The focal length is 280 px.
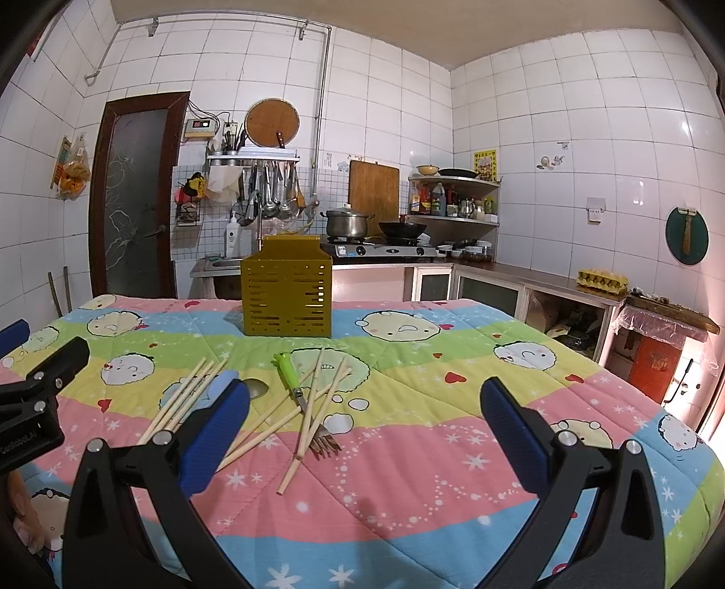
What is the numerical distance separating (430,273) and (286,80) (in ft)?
5.519

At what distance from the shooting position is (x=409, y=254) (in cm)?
165.4

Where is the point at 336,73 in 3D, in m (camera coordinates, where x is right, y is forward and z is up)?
(-0.206, 1.615, 1.709)

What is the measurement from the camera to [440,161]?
7.423ft

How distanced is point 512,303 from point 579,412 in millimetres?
1321

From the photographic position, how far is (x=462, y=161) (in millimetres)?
2236

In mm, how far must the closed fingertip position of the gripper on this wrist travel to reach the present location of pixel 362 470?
116

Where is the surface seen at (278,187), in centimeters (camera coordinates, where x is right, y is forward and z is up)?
(-53.5, 161.6, 69.4)

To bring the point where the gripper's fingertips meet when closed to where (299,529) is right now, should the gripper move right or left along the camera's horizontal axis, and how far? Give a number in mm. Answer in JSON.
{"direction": "left", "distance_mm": 42}

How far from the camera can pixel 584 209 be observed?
1353mm

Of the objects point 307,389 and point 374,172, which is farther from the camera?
point 374,172

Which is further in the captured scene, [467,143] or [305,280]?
[467,143]

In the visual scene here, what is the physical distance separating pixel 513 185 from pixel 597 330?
4.205ft

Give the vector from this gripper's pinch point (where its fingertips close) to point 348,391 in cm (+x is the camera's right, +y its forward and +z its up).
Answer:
(-1.8, 17.4, -7.0)

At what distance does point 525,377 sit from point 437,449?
0.176 metres

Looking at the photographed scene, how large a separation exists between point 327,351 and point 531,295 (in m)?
1.325

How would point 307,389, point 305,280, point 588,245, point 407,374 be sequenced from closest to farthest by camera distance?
point 307,389 → point 407,374 → point 305,280 → point 588,245

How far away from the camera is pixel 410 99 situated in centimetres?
197.2

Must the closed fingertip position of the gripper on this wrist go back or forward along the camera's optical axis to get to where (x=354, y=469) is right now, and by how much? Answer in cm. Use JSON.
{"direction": "forward", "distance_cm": 6.1}

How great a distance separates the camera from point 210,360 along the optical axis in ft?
1.122

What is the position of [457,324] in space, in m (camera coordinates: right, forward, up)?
(0.181, 0.516, -0.051)

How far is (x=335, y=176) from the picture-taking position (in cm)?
183.6

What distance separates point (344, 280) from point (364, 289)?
139 millimetres

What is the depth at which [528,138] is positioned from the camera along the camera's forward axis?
1.613 metres

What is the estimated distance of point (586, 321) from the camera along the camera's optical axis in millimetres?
1244

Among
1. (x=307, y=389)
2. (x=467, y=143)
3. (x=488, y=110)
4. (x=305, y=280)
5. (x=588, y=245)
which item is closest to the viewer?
(x=307, y=389)
